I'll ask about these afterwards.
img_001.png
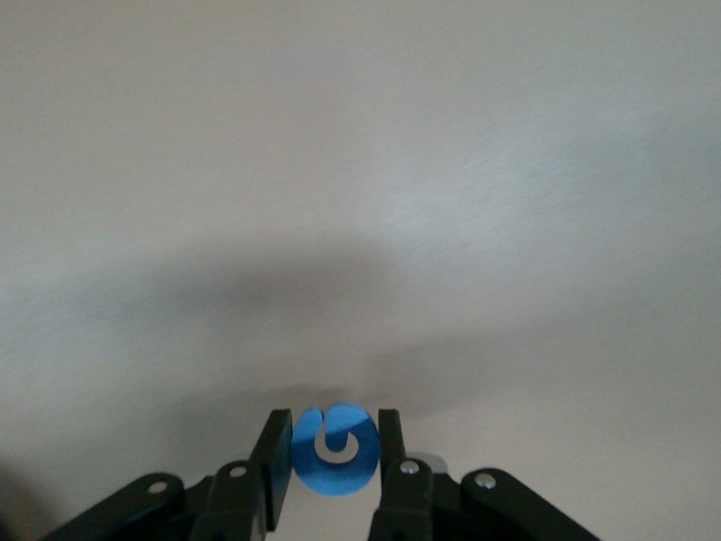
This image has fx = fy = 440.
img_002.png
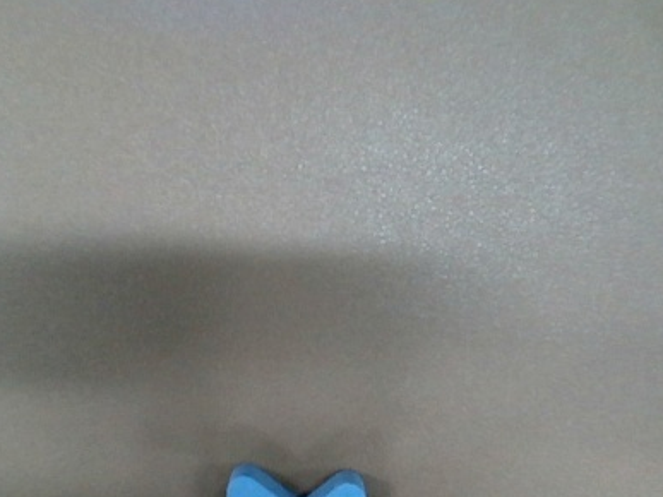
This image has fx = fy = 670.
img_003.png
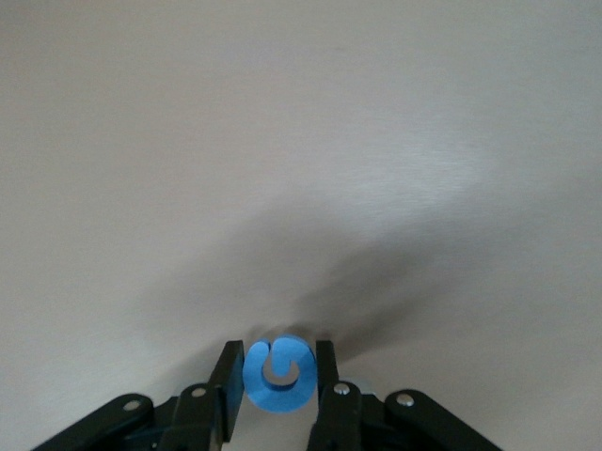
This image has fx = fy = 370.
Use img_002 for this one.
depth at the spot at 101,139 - 0.146 metres
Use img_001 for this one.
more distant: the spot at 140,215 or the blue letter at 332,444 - the spot at 140,215
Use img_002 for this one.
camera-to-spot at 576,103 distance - 0.149 metres
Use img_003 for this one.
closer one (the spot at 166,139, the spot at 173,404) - the spot at 173,404
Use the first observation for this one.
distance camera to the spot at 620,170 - 0.201 metres
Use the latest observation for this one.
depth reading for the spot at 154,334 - 0.185 metres
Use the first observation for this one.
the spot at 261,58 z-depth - 0.198 metres
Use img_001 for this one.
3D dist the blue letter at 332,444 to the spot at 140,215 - 0.136 metres
